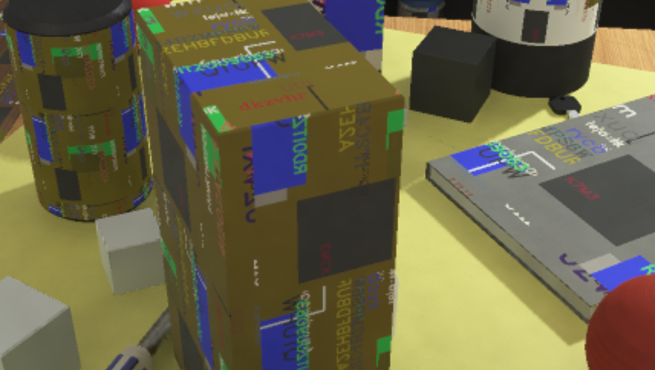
Note to self: check how much farther the spot at (461, 2) is from the camera than the spot at (358, 326).
(A) 283 mm (B) 879 mm (C) 499 mm (D) 1549 mm
Answer: D
Who's farther from the camera here, the spot at (643, 37) or the spot at (86, 268)?
(A) the spot at (643, 37) (B) the spot at (86, 268)
Answer: A
the depth at the spot at (568, 152)?
(A) 1816 mm (B) 621 mm (C) 3103 mm (D) 1062 mm
Answer: B
How far is the spot at (418, 327) from where the picture was taken?
(A) 506 mm (B) 1089 mm
Answer: A
What depth does the camera see the spot at (195, 104) at?
(A) 88 mm (B) 171 mm (C) 46 mm (D) 331 mm
Answer: D
How far are the spot at (568, 152) and the spot at (358, 326) from each other?
(A) 694 mm (B) 285 mm (C) 445 mm
Answer: B
Tell me how far it is between the spot at (418, 327) and the spot at (461, 2).
(A) 4569 mm (B) 1501 mm (C) 2618 mm
Answer: B
